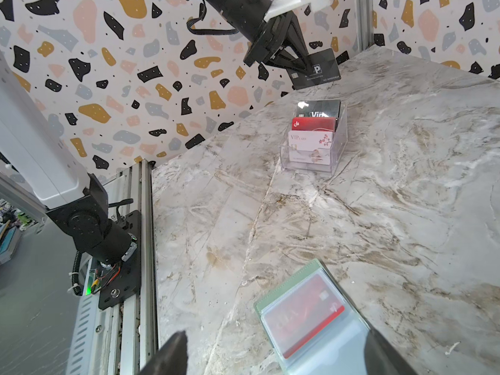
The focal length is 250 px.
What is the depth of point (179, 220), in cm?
49.5
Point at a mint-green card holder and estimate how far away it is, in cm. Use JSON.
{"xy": [326, 366], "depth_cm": 26.0}
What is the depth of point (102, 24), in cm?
53.0
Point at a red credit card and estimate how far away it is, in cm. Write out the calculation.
Pixel: (304, 312)
Opposite edges: (273, 338), (331, 290)
Size in pixels = √((331 − 273)² + (338 − 290)²) = 75 px
True size ≈ 8.6 cm
Depth = focal length × true size / size in pixels = 250 × 8.6 / 75 = 28.7 cm
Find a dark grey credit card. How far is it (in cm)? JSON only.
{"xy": [317, 70], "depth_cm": 40.5}
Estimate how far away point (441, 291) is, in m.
0.278
